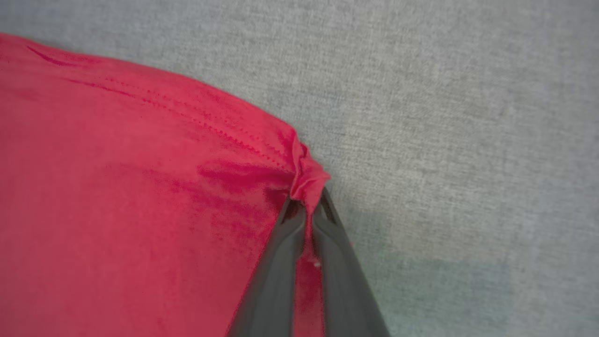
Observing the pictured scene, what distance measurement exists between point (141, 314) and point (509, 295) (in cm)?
16.9

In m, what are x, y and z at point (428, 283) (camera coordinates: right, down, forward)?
(0.056, 0.050, 0.098)

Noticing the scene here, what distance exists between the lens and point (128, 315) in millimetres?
106

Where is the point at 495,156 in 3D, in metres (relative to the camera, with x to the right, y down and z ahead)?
(0.080, -0.004, 0.092)

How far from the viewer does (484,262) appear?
9.6cm

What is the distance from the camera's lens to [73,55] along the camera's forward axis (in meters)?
0.094

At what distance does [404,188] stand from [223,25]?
0.327 ft

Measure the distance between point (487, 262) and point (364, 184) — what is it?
64 millimetres

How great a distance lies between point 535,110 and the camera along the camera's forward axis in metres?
0.090

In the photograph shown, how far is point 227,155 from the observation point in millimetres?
94

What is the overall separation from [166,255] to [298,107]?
0.088 metres

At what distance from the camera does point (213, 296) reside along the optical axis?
10.3 centimetres

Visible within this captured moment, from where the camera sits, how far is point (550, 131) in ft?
0.296

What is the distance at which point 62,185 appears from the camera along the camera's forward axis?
0.337 ft

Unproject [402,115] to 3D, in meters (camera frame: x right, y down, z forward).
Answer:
(0.041, -0.021, 0.092)

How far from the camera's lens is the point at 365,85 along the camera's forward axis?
92mm

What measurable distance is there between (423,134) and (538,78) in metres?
0.053

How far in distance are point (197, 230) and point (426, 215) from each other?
0.097 meters
